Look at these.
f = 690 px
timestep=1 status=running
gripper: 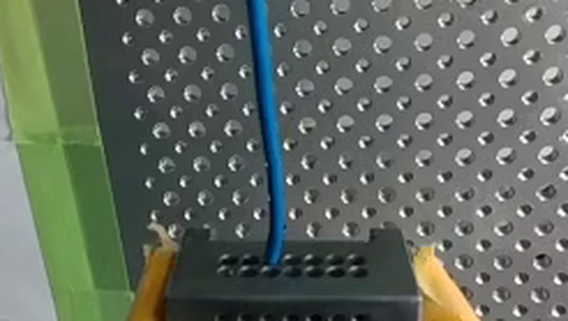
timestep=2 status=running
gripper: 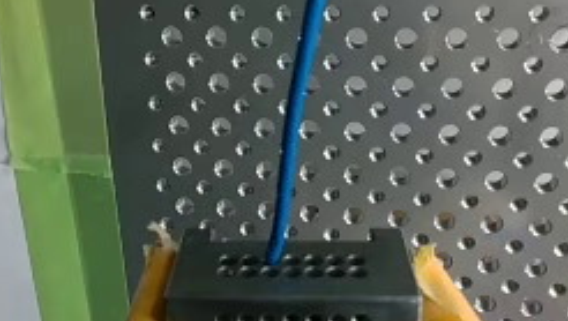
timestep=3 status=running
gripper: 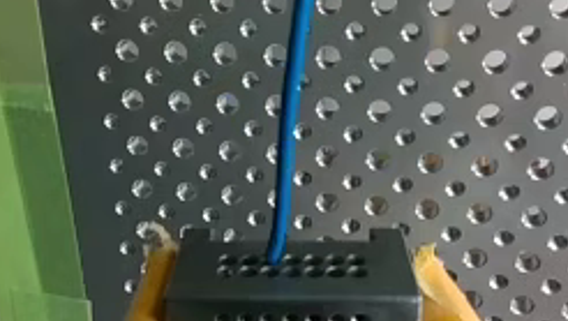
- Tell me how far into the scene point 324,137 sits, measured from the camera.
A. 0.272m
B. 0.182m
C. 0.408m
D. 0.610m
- A
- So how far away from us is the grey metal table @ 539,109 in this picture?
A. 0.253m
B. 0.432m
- A
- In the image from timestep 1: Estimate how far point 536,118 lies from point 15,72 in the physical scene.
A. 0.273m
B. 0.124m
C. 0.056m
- A
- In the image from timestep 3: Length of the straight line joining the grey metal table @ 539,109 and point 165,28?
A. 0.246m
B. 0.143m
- B
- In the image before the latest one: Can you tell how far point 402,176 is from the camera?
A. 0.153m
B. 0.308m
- B
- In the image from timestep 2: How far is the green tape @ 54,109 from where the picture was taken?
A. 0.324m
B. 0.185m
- A
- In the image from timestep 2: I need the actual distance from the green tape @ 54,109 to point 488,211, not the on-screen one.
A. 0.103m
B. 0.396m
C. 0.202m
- C
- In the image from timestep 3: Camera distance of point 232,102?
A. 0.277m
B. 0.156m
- A
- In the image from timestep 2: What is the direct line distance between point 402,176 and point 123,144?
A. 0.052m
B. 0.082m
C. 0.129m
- C
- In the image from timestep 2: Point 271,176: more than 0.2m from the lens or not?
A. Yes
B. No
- A
